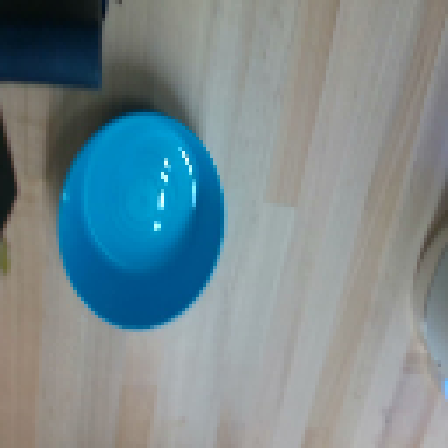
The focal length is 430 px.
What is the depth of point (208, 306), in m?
0.403
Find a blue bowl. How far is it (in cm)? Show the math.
Position in the image: (141, 208)
Edge pixels: (61, 220), (222, 220)
Span in the image = 222 − 61 = 161 px
True span ≈ 12.5 cm
Distance = focal length × true span ÷ span in the image = 430 × 12.5 ÷ 161 = 33.4 cm
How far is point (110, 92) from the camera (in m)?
0.334
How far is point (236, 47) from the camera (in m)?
0.342
